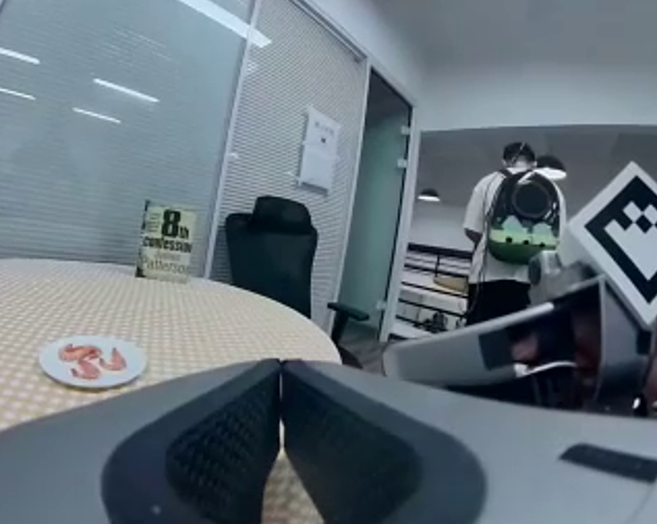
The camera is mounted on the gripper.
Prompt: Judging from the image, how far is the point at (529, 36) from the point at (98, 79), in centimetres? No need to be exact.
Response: 346 centimetres

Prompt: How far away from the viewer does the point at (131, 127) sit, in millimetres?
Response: 983 millimetres

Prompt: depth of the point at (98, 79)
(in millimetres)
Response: 829 millimetres

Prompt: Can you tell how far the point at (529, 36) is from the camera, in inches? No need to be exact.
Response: 91 inches

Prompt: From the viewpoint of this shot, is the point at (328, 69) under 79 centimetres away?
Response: no

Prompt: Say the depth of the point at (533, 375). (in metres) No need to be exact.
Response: 0.16 metres

